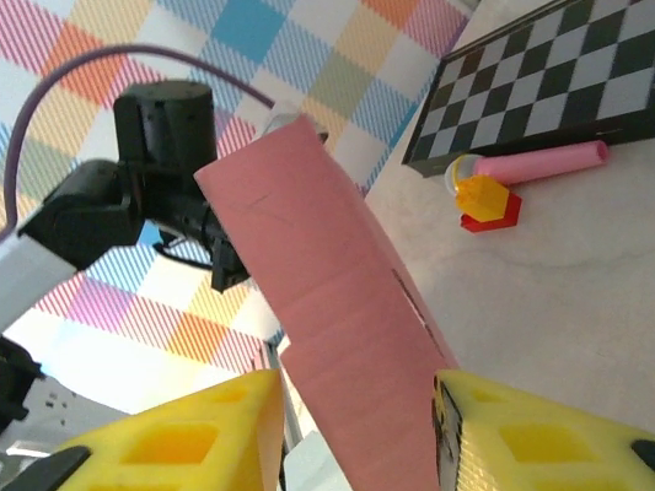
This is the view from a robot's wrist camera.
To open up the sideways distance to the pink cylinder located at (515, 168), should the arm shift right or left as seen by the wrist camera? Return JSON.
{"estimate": "left"}

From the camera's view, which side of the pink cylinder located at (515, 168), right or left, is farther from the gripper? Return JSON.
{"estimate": "right"}

